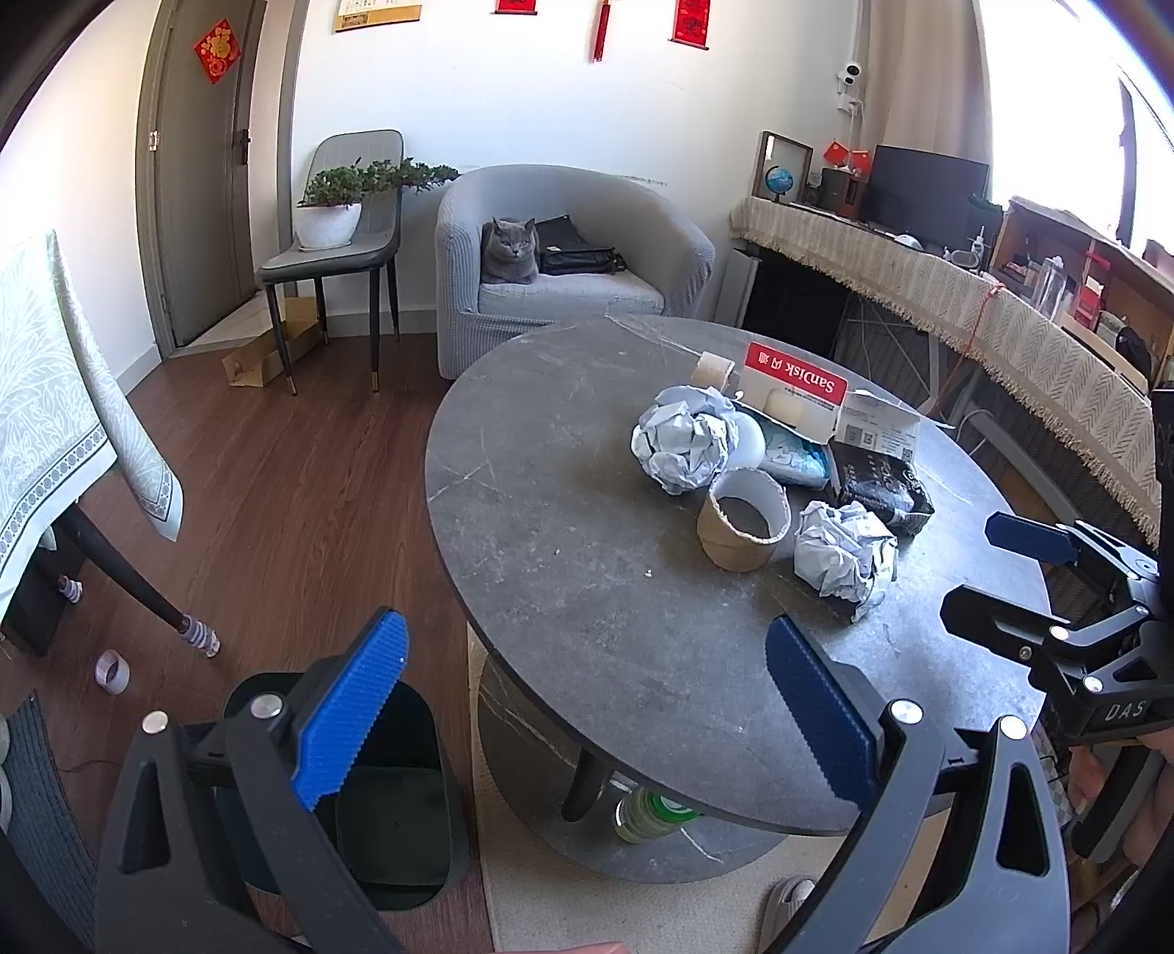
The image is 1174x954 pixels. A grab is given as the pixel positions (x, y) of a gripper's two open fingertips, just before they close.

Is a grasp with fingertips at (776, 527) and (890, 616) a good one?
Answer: No

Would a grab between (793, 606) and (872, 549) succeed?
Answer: Yes

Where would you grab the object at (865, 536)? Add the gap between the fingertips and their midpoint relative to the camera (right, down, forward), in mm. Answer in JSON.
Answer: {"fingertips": [[771, 589], [902, 572]], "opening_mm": 89, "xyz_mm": [124, 44, 184]}

